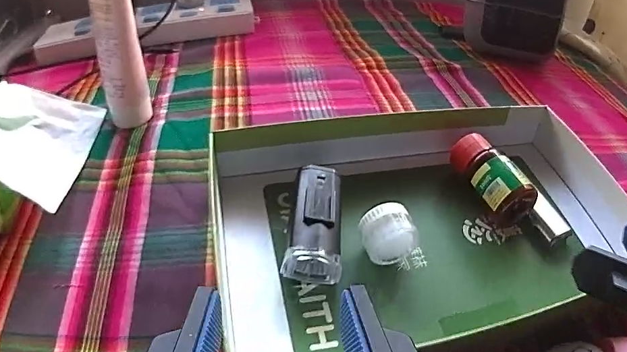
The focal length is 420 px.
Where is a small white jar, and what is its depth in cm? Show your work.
Position in the image: (386, 235)
Opposite edges: (363, 248), (413, 223)
Span in the image = sqrt((413 - 363)^2 + (248 - 223)^2) = 56 px
Physical span: about 2.7 cm
Distance = focal length * physical span / span in the image = 420 * 2.7 / 56 = 20.2 cm
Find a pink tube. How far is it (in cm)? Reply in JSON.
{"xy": [117, 36], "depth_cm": 25.2}
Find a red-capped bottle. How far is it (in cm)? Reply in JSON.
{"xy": [495, 178], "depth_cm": 21.1}
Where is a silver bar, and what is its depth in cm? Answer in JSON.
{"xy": [549, 225], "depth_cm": 20.6}
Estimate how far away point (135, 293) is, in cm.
19.7
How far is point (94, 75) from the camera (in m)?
0.380
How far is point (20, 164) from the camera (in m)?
0.228
